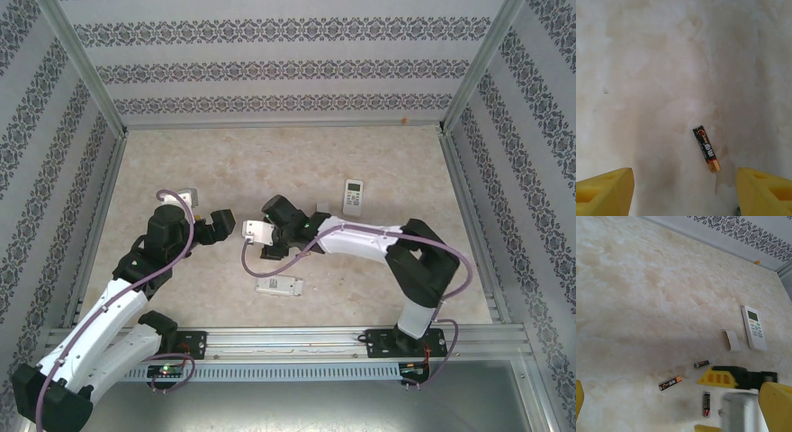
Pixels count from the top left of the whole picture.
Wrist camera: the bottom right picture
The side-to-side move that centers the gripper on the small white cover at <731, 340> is 145 mm right.
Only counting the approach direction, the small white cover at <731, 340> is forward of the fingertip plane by 298 mm.
